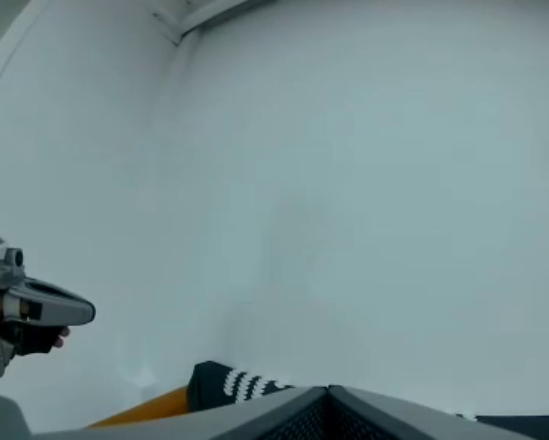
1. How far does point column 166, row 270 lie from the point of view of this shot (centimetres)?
114.5 centimetres.
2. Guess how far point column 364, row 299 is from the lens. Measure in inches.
25.3 inches.
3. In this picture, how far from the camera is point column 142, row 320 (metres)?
1.195 metres.
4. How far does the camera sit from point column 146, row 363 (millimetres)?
1131 millimetres.
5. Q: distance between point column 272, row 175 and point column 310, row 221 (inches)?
10.1 inches.
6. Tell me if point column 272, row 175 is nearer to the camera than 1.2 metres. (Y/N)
Y.
